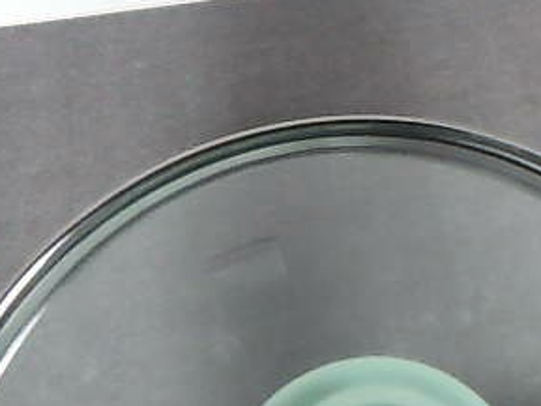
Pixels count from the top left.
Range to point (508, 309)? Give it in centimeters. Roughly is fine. 40 cm
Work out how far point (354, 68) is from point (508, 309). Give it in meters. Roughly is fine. 0.16 m
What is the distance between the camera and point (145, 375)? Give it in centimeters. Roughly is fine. 39 cm
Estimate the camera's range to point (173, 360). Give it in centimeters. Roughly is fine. 39 cm
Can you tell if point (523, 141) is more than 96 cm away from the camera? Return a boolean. False
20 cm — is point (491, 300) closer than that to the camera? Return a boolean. False
